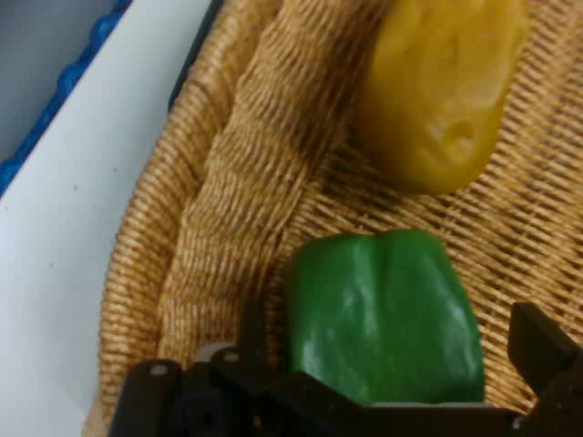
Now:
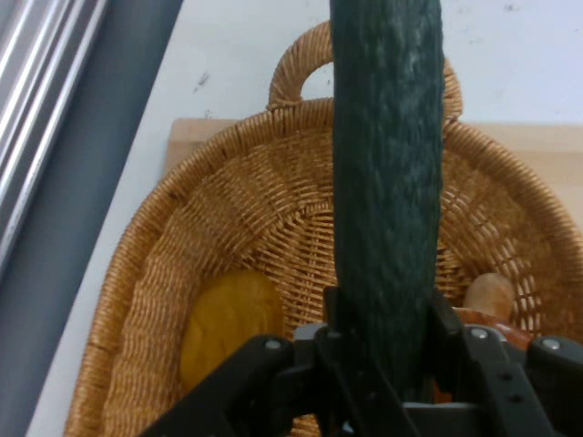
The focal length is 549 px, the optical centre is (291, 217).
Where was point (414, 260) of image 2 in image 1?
out of view
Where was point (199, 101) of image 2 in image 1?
out of view
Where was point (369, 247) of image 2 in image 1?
out of view
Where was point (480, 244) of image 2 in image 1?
out of view
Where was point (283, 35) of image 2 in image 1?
out of view
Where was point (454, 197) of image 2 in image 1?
out of view
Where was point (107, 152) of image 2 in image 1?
out of view
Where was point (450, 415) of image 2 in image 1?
on the gripper
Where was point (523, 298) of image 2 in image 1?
out of view
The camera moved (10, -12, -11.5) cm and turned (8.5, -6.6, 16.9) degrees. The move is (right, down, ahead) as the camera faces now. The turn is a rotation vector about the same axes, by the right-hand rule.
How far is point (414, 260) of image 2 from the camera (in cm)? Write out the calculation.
Match in image 1: out of view, so can't triangulate
Depth ≈ 15.1 cm
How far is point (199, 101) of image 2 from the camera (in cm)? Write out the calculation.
Match in image 1: out of view, so can't triangulate
Depth ≈ 43.5 cm
